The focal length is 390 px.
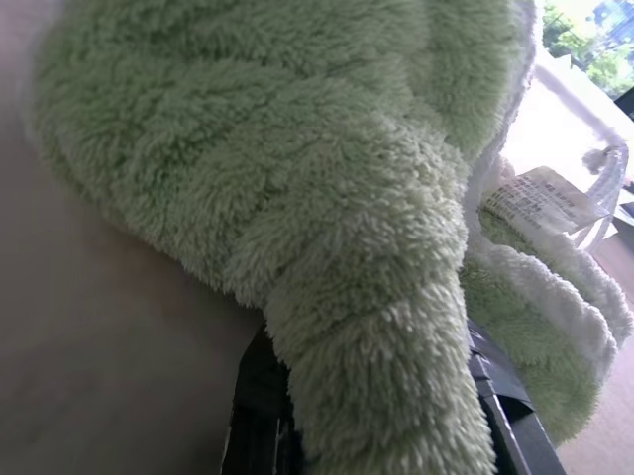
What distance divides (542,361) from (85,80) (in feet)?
0.37

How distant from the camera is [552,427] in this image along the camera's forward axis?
0.09 meters

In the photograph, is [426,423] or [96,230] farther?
[96,230]

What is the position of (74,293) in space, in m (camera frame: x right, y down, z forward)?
(-0.048, 0.011, 0.079)

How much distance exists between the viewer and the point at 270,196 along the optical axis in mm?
60

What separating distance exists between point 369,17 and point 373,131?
21 mm

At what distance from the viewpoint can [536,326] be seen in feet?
0.31

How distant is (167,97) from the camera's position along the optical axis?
2.48 inches

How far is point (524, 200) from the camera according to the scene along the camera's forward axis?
0.12 meters

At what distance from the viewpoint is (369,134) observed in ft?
0.20

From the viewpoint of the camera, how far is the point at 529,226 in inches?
4.61

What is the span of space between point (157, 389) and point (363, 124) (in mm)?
64

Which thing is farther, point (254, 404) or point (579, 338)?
point (579, 338)

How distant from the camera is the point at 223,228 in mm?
62

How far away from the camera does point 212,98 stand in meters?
0.06

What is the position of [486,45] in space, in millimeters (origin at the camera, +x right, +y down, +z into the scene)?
(33, -36, 73)

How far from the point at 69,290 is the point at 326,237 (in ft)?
0.19

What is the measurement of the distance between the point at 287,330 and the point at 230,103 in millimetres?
37

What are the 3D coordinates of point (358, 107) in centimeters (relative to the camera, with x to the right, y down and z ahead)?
(0.7, -2.1, 6.2)
